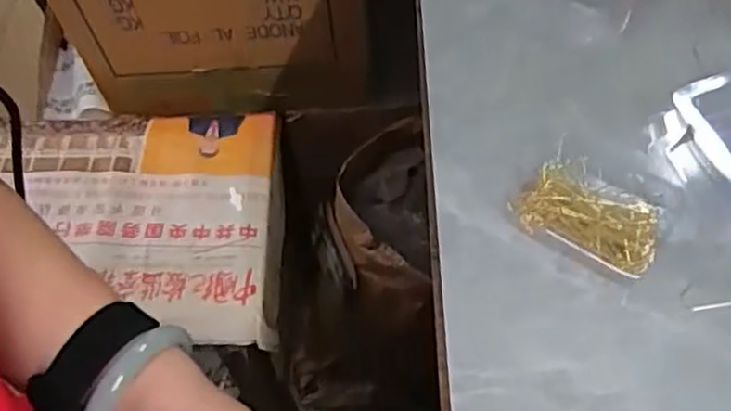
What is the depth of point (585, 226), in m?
0.348
